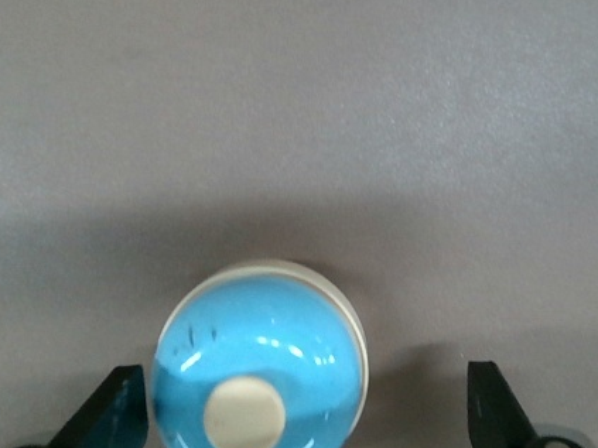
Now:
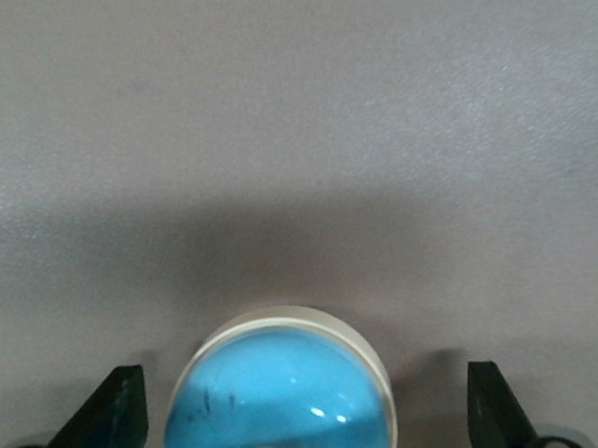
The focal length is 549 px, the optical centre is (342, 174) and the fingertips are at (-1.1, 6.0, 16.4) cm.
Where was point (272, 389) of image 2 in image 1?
[252, 327]
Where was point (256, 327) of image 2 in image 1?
[239, 275]
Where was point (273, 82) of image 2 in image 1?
[259, 51]
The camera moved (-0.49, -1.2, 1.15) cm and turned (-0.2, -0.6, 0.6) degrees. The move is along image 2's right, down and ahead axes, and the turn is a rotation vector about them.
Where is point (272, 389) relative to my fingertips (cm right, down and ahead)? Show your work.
In image 1: (252, 327)
Lens distortion: small
Without the rotation = (252, 327) rotated by (0.2, 0.6, -0.6) degrees = (260, 326)
Shift in y = 326 - 389 = -63 px
Pixels from centre = 326 - 174 = 152 px
Depth = (focal length × move down - pixels from centre × move ahead) / shift = (549 × (-1.2) - 152 × 1.15) / (-63) = (-658.8 - 174.8) / (-63) = -833.6 / (-63) = 13.2 cm
Right of the camera = (x - centre x) × depth / focal length = (272 - 342) × 13.2 / 549 = -1.7 cm
Down from the camera = (y - centre y) × depth / focal length = (389 - 174) × 13.2 / 549 = 5.2 cm
From the fingertips = (right, down, depth) - fingertips = (-1.7, 5.2, 13.2) - (-1.1, 6.0, 16.4) = (-0.6, -0.8, -3.2) cm
Is that point where the fingertips would close? maybe
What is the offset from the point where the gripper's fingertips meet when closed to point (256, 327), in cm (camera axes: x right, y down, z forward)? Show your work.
In image 1: (239, 275)
Lens distortion: small
Without the rotation = (239, 275) rotated by (0.2, 0.6, -0.6) degrees = (246, 274)
Shift in y = 274 - 327 = -53 px
Pixels from centre = 274 - 174 = 100 px
Depth = (focal length × move down - pixels from centre × move ahead) / shift = (549 × (-1.2) - 100 × 1.15) / (-53) = (-658.8 - 115) / (-53) = -773.8 / (-53) = 14.6 cm
Right of the camera = (x - centre x) × depth / focal length = (256 - 342) × 14.6 / 549 = -2.3 cm
Down from the camera = (y - centre y) × depth / focal length = (327 - 174) × 14.6 / 549 = 4.1 cm
From the fingertips = (right, down, depth) - fingertips = (-2.3, 4.1, 14.6) - (-1.1, 6.0, 16.4) = (-1.2, -1.9, -1.8) cm
Is that point where the fingertips would close? no
